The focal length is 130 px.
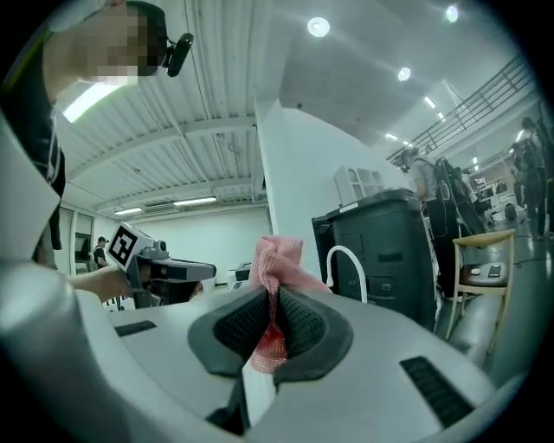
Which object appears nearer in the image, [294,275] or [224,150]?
[294,275]

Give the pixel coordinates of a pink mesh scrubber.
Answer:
(279, 260)

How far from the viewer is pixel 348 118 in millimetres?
2906

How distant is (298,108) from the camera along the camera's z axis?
8.139 feet

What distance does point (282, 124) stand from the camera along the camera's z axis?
1030 mm

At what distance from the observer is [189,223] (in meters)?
3.502

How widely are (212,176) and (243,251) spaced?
84.36 inches

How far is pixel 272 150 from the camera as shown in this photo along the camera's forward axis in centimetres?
93.7

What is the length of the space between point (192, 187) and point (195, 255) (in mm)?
1914

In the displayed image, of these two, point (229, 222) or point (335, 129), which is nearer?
point (335, 129)

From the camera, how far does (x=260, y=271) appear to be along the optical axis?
0.335ft

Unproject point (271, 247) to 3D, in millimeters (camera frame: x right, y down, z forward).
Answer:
(-4, 25, 112)

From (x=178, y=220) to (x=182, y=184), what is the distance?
53.44 inches

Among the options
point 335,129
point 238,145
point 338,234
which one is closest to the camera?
point 338,234

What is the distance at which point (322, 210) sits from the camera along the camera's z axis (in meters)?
1.963

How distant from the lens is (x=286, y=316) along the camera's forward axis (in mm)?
88

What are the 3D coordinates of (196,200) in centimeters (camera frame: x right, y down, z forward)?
(-208.7, -49.6, 306.2)

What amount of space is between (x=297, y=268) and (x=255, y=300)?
0.140 feet
